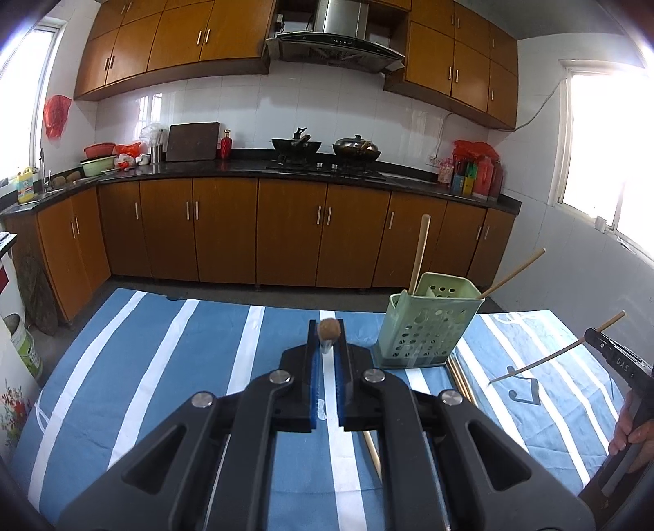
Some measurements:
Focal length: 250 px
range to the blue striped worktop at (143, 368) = 27.8cm.
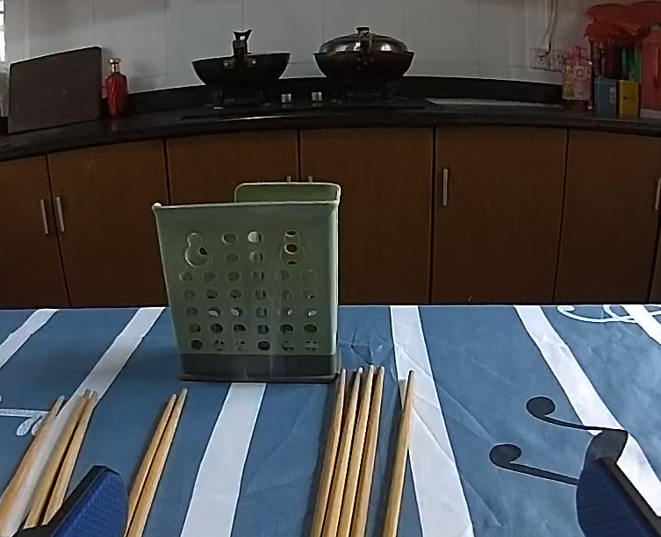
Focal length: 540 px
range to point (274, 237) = 37.8cm.
